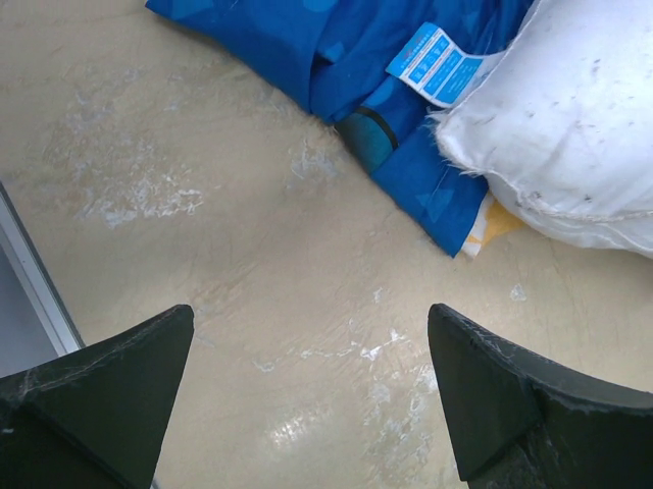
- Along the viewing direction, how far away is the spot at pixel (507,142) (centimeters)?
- 24 centimeters
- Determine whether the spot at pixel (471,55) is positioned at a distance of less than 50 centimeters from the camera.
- yes
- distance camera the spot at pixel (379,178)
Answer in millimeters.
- 317 millimeters
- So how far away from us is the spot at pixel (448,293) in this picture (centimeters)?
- 35 centimeters
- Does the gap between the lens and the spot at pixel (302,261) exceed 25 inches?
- no
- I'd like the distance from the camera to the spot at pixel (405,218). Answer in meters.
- 0.34 meters
